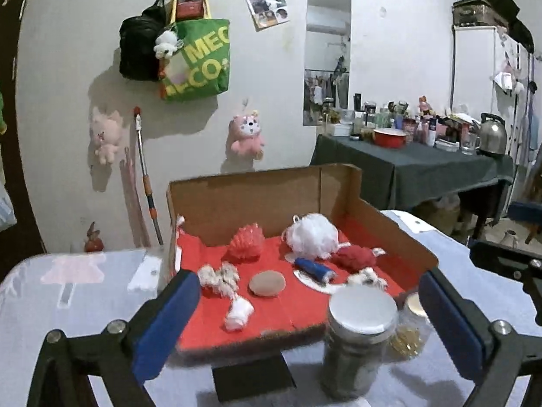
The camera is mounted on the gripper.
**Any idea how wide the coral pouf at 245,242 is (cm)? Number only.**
5.8

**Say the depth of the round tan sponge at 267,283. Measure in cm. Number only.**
37.6

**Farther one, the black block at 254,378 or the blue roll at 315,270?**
blue roll

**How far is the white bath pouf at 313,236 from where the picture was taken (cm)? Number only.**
43.6

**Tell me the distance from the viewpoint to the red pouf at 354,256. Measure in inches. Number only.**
16.7

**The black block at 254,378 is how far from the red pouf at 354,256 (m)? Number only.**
0.273

